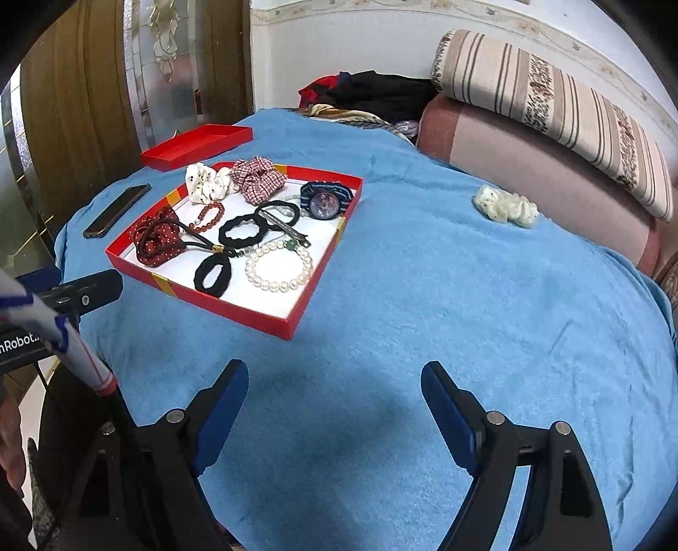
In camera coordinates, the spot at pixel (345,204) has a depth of 0.308 m.
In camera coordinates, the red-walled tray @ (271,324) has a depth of 0.197 m.
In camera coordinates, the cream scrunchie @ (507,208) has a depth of 0.343 m.
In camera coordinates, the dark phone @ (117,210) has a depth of 0.334 m.
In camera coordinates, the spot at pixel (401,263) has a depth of 0.276 m.
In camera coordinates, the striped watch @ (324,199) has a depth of 0.296 m.
